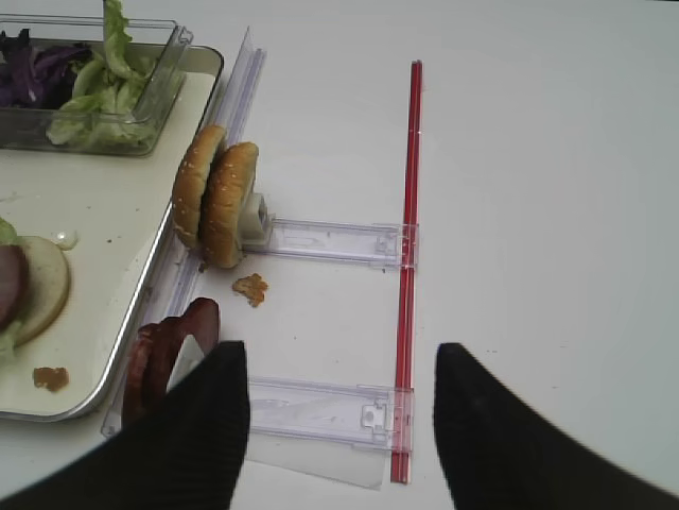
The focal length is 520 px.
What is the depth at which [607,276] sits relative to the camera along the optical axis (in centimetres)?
38.1

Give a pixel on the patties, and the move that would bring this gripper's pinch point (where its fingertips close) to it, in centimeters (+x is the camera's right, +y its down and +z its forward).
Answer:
(160, 356), offset (-10.2, 3.3, 17.3)

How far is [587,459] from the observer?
73 mm

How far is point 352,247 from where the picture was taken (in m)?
0.40

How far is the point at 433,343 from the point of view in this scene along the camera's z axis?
35.4 cm

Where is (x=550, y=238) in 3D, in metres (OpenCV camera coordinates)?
(0.160, 0.000, 0.402)

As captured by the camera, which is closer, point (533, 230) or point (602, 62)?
point (533, 230)

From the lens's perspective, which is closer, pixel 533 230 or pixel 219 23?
pixel 533 230

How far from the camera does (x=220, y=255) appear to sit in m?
0.35

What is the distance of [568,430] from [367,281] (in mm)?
160

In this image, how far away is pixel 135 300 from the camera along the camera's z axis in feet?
1.16

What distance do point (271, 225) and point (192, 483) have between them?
33.1 centimetres

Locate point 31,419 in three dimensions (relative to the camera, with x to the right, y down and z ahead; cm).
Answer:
(-18.1, 10.5, 30.5)

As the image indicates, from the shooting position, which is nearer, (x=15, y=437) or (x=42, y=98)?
(x=15, y=437)

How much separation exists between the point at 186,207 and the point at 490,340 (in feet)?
0.72

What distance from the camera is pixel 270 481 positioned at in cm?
30.6

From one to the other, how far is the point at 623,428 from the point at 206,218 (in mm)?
292

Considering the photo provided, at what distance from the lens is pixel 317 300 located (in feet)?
1.23
